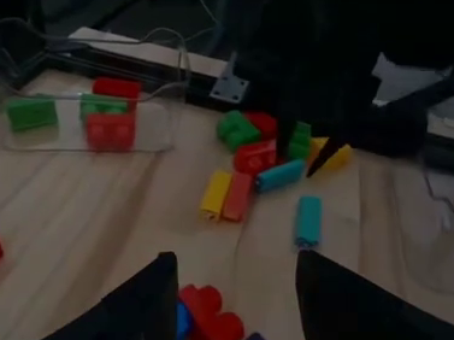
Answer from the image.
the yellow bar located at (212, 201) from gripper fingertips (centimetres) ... 34.9
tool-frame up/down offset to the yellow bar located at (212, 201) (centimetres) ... 9.7 down
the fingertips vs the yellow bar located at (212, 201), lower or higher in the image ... lower
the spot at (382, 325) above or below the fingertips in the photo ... below
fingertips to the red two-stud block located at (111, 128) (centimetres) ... 43.9
